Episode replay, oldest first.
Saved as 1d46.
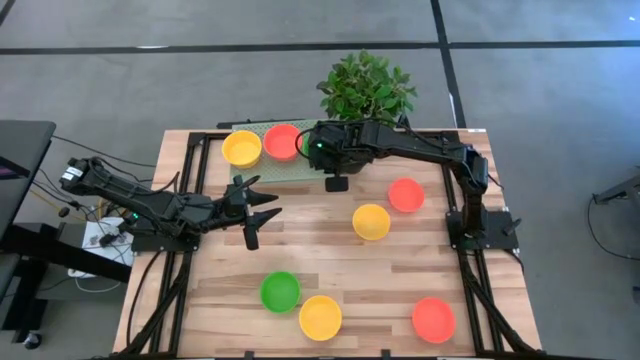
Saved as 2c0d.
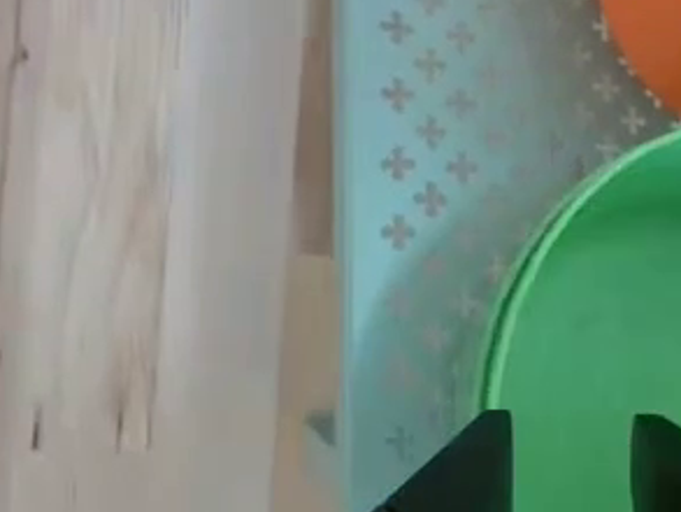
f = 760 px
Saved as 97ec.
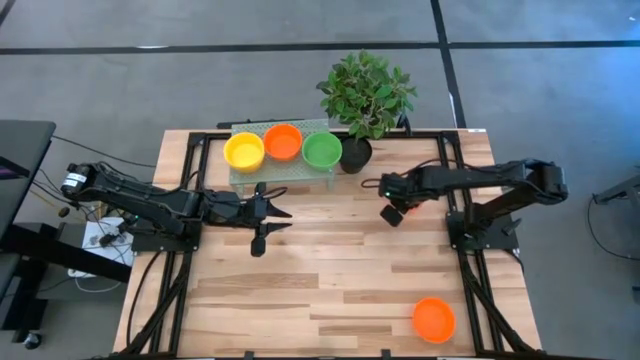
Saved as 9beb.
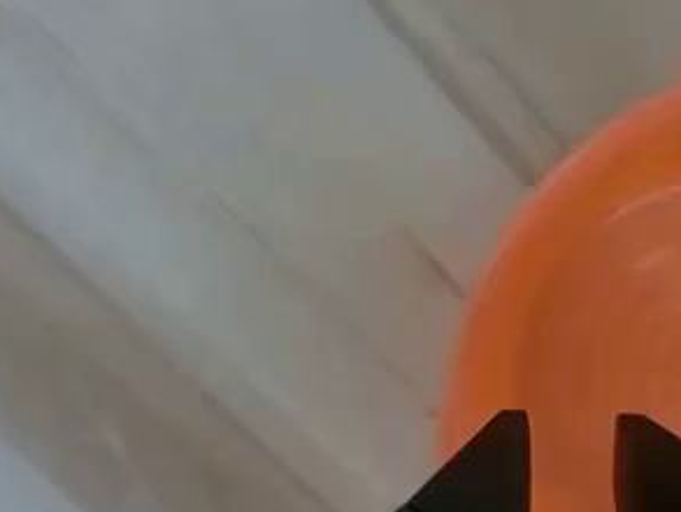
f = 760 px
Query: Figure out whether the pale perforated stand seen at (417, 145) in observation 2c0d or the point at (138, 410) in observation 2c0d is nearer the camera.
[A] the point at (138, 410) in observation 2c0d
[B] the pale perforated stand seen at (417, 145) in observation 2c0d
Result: B
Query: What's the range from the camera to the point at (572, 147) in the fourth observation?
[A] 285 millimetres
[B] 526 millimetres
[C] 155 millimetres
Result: C
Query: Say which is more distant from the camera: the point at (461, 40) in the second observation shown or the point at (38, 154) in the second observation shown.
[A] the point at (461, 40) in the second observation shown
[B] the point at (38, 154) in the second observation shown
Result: B
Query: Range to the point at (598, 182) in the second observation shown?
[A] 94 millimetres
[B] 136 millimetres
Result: B
